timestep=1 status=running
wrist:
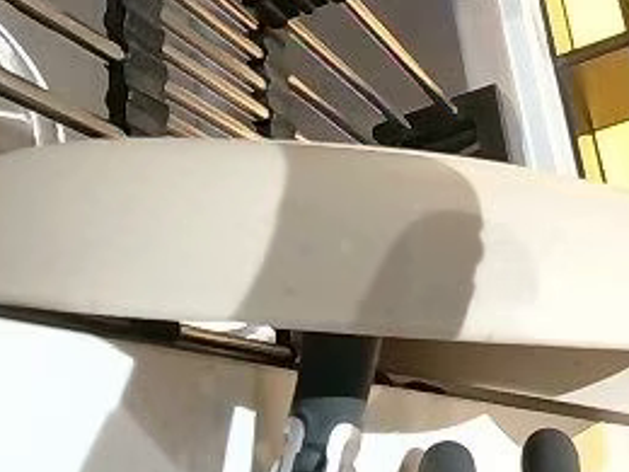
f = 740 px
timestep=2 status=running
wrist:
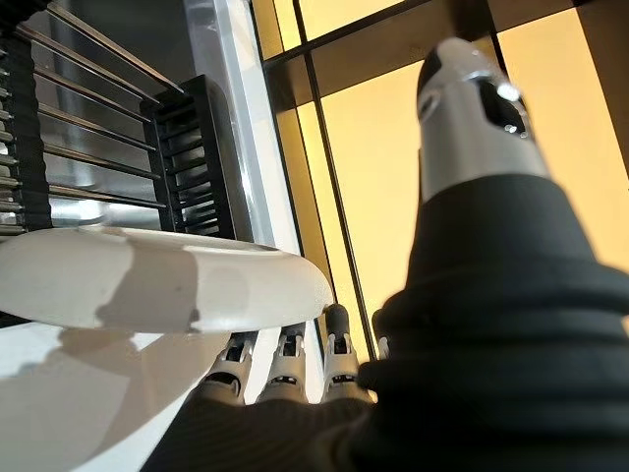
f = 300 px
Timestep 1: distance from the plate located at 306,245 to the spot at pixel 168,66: 23 cm
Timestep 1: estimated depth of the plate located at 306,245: 9 cm
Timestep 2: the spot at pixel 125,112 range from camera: 28 cm
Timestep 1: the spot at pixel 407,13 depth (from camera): 51 cm
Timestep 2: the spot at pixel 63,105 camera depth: 24 cm
